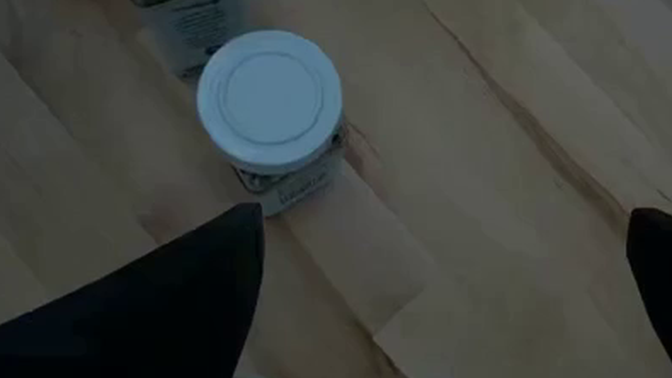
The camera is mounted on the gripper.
white-lidded jars visible?
yes

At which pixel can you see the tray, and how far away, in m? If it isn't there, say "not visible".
not visible

